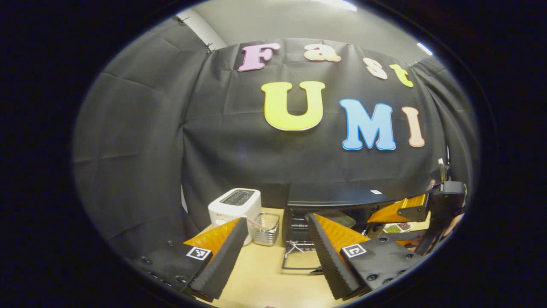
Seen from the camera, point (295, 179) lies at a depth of 68.0 cm.
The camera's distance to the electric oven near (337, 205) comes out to 31.2 cm.
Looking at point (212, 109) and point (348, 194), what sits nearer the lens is point (348, 194).
